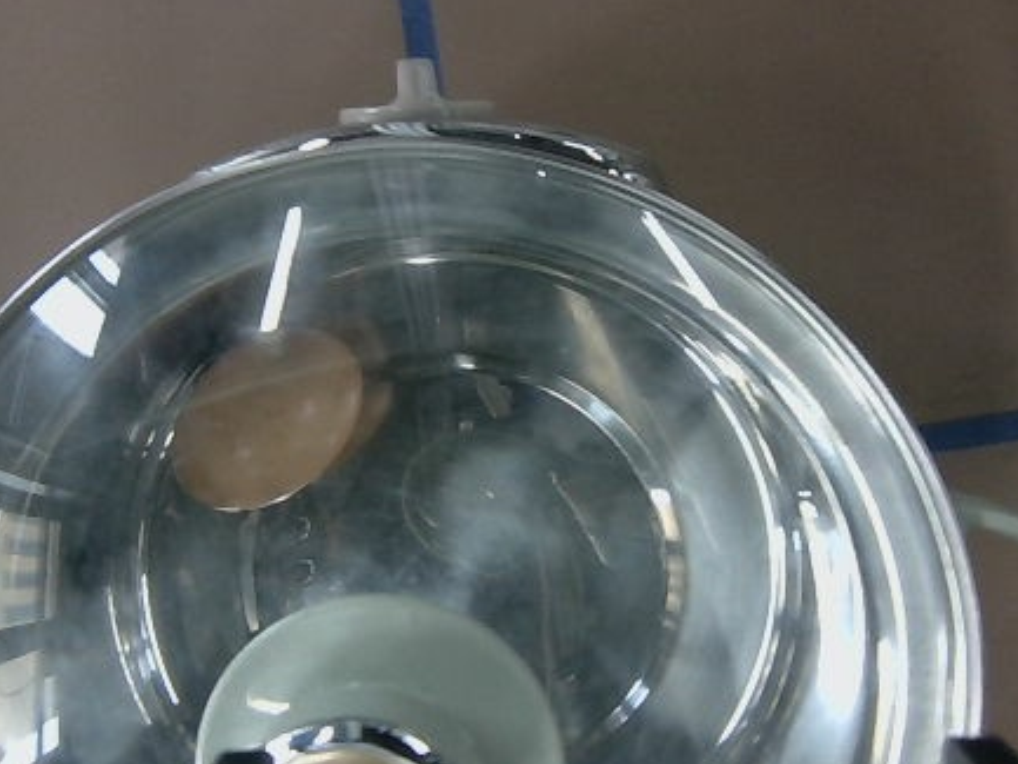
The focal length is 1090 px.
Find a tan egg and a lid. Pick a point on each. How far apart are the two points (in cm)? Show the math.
Tan egg: pixel (266, 419), depth ≈ 29.1 cm
Lid: pixel (438, 365), depth ≈ 31.6 cm
Difference across the image ≈ 4.6 cm
Depth difference = 31.6 - 29.1 = 2.5 cm
Total distance = sqrt(difference across the image^2 + depth difference^2) = sqrt(4.6^2 + 2.5^2) = 5.2 cm
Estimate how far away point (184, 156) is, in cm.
35.6
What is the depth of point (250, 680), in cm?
20.6
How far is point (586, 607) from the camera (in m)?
0.33
